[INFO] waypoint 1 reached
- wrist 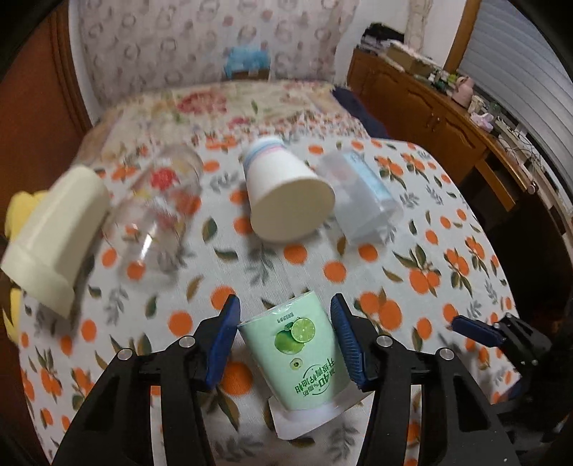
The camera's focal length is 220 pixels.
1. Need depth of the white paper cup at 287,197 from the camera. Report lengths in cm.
15.5
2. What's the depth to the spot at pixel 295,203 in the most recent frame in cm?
16.3
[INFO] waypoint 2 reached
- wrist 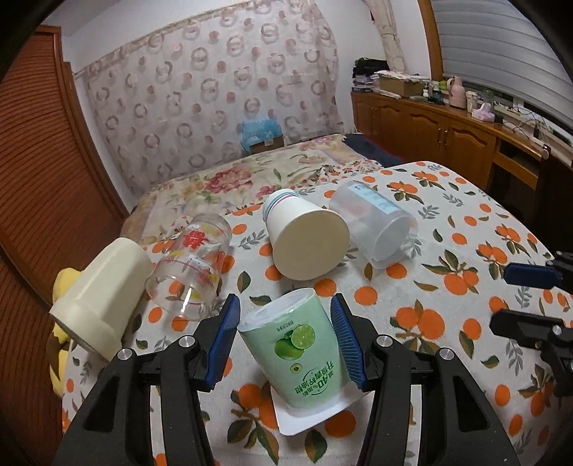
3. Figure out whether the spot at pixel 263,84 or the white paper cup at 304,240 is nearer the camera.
white paper cup at 304,240
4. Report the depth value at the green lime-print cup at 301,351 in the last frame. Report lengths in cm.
9.1
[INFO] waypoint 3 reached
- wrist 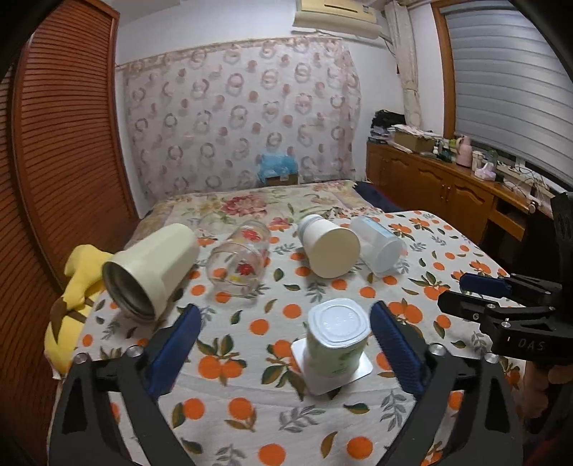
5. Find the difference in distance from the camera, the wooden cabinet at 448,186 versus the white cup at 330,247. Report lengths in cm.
91.5
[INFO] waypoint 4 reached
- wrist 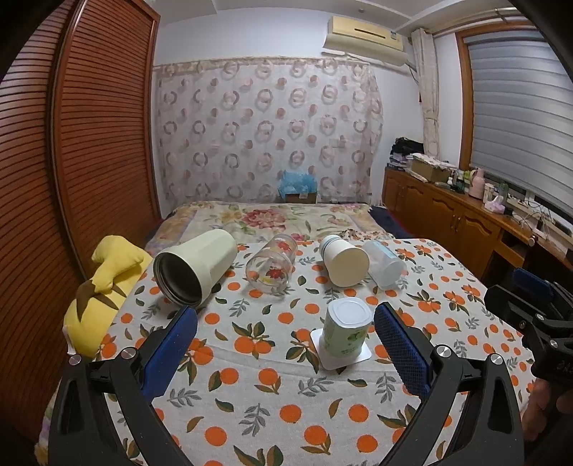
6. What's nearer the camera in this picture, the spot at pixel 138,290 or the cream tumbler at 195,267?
cream tumbler at 195,267
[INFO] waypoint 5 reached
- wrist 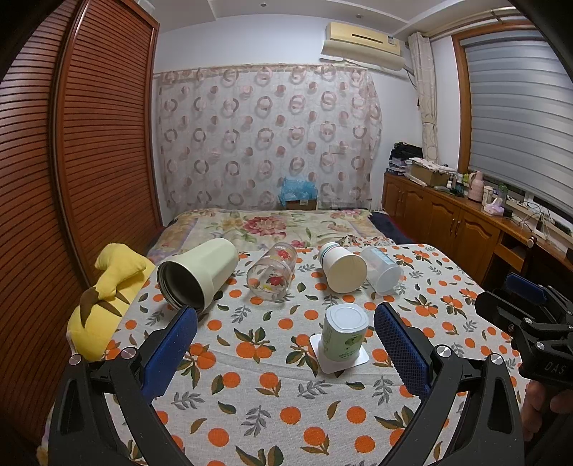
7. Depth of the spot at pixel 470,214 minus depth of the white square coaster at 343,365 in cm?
86.3
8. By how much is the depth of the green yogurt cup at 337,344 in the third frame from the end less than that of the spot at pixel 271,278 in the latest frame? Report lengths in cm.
20.3
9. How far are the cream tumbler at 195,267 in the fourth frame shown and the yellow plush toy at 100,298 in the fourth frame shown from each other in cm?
37.6
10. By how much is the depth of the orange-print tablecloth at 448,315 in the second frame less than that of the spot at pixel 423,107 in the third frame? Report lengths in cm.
141.0
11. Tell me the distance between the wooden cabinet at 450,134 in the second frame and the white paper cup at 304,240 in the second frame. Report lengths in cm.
142.4
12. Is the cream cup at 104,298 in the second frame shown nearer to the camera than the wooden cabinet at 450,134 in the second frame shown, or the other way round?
cream cup
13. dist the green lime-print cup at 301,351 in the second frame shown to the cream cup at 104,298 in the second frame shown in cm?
19.4
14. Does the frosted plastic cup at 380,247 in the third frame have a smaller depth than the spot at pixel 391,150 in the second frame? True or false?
True
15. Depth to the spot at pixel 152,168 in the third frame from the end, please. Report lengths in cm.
182.7
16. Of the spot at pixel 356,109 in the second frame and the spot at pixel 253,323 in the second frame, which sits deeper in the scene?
spot at pixel 356,109 in the second frame
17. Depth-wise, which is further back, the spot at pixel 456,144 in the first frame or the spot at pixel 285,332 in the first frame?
spot at pixel 456,144 in the first frame
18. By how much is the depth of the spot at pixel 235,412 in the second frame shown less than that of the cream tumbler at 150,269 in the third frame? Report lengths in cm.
8.0
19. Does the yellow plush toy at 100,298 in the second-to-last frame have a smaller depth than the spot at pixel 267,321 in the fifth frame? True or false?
False
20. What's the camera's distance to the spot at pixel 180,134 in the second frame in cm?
165.9
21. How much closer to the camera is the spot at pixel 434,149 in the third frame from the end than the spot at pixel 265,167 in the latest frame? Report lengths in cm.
70.0
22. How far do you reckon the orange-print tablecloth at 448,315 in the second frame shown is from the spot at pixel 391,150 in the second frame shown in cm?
187.2
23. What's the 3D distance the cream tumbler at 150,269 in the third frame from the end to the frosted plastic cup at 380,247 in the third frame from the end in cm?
26.9
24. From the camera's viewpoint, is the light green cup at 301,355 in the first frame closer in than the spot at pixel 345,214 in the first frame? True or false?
True
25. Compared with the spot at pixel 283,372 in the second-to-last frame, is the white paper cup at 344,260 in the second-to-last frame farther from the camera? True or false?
True
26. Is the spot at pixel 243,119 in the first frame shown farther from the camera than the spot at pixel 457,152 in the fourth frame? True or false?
False
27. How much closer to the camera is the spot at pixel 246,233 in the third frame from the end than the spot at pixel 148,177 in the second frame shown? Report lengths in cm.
150.9
